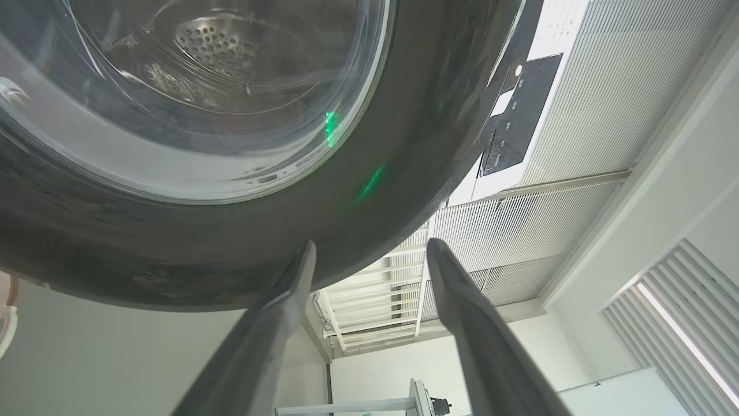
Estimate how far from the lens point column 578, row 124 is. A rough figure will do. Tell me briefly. The scene depth at point column 578, row 124 is 1.7 meters.
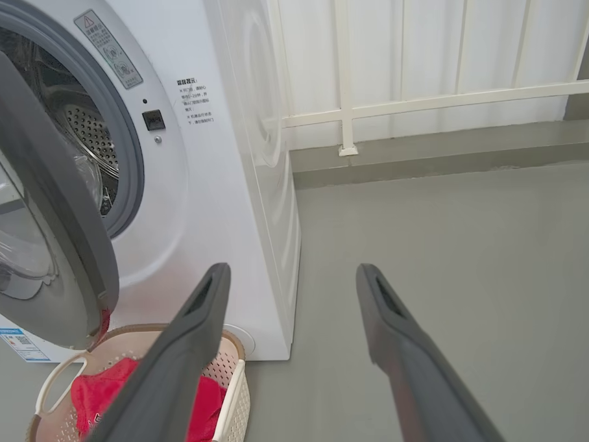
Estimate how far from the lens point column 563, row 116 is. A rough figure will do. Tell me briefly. The scene depth at point column 563, row 116 is 1.4 meters.
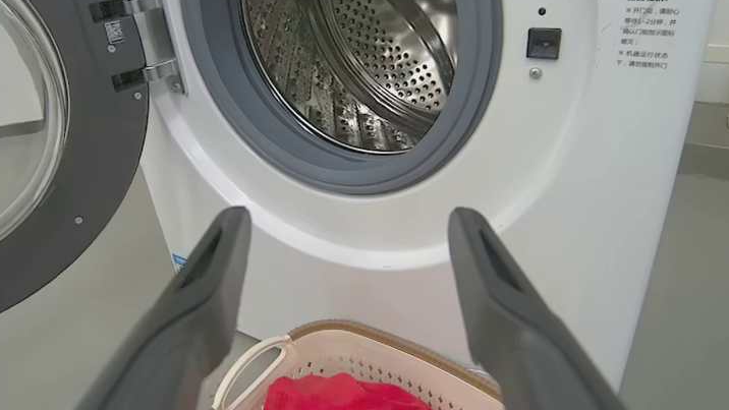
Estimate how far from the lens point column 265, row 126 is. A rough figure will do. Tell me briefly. The scene depth at point column 265, row 126 is 0.6 meters.
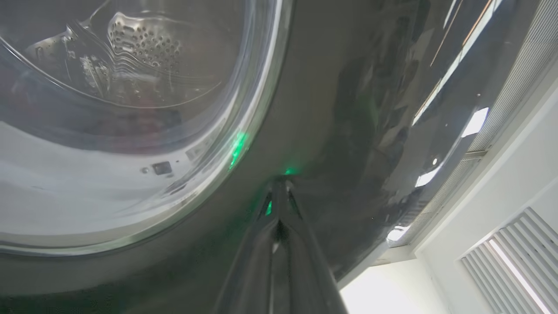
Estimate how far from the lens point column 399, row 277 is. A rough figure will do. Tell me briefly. The scene depth at point column 399, row 277 is 2.8 meters.
